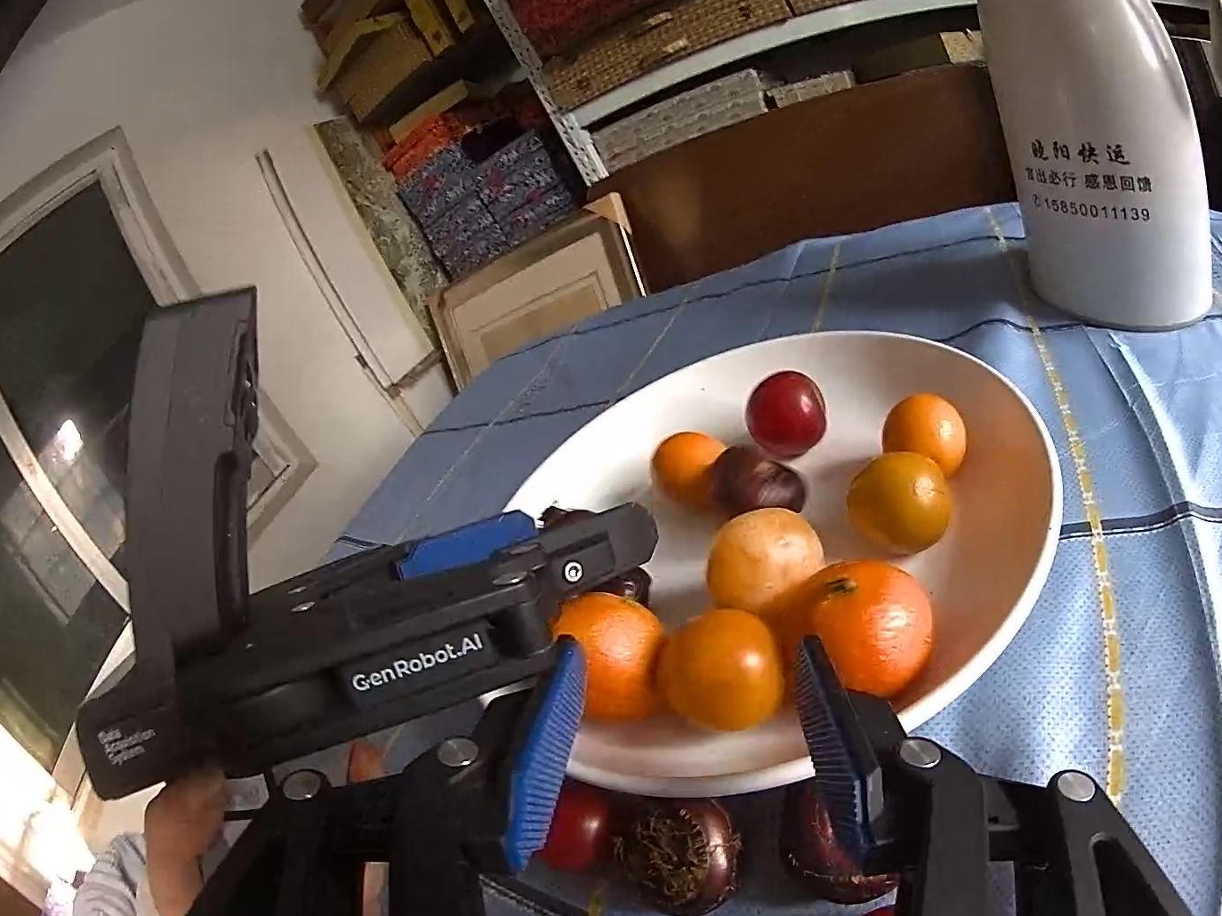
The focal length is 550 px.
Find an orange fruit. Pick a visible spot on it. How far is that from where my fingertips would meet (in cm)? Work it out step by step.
Where the fingertips would meet: at (696, 660), depth ≈ 12.9 cm
Orange fruit: at (719, 672), depth ≈ 15.3 cm
Forward = object depth − fingertip depth = 15.3 − 12.9 = 2.4 cm
Right of the fingertips ≈ 0.7 cm
Down from the fingertips ≈ 1.0 cm
Straight-line distance = √(forward² + right² + down²) = √(2.4² + 0.7² + 1.0²) = 2.7 cm
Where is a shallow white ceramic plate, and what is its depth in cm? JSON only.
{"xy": [986, 572], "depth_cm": 16.3}
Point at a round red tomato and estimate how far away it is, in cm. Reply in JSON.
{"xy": [581, 840], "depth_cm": 14.7}
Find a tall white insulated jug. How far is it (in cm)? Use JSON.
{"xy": [1120, 254], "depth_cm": 21.3}
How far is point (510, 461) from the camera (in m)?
0.426
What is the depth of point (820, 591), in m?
0.149
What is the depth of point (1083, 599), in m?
0.154
